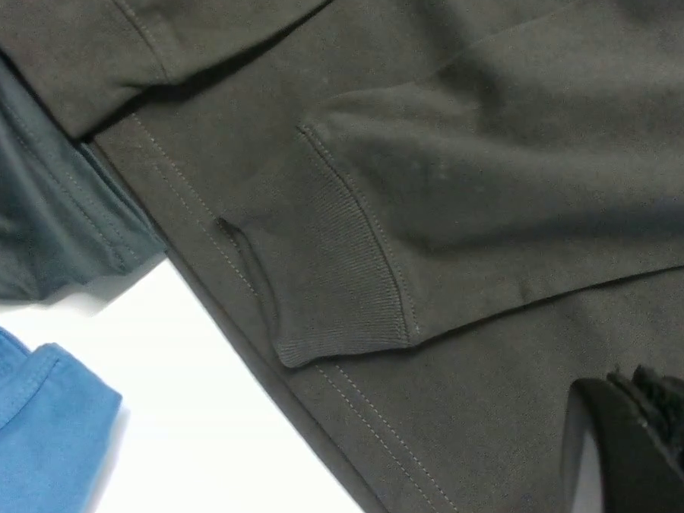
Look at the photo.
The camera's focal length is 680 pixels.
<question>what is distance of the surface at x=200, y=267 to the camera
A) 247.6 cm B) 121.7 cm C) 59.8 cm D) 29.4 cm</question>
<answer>D) 29.4 cm</answer>
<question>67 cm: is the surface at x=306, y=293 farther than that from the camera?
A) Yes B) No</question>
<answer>B) No</answer>
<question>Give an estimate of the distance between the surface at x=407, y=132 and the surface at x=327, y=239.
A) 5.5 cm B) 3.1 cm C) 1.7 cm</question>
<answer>A) 5.5 cm</answer>
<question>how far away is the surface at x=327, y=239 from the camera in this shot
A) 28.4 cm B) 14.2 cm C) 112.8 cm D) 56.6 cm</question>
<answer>A) 28.4 cm</answer>
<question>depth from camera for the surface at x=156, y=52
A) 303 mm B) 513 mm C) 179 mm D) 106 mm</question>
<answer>A) 303 mm</answer>
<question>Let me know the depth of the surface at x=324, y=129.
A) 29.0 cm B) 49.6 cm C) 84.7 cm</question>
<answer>A) 29.0 cm</answer>
